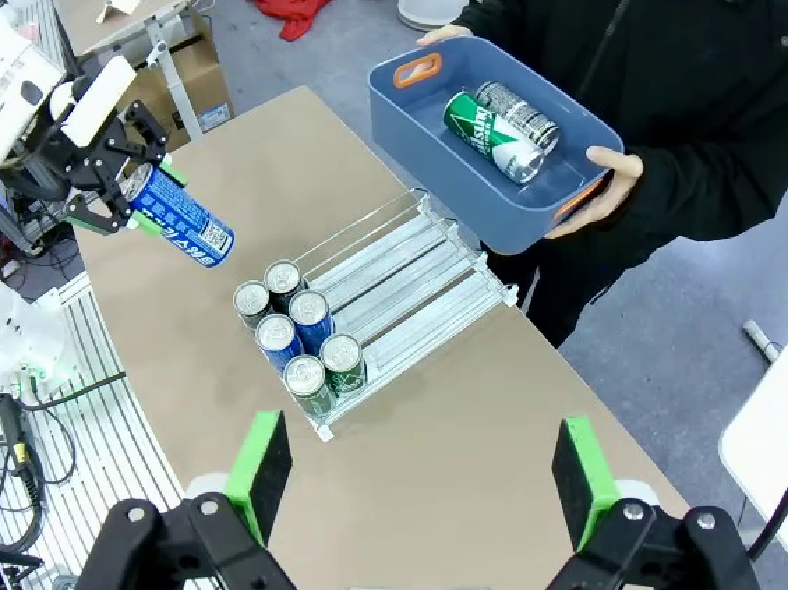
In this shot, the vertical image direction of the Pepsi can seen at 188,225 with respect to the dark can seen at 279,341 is up.
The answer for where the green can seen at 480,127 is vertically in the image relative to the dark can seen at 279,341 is up.
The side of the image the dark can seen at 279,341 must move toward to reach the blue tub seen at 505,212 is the right.
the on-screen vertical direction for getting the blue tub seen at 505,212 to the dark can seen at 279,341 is down
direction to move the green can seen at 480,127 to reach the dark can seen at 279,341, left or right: left
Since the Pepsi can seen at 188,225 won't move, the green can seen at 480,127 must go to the left in the image to meet it.
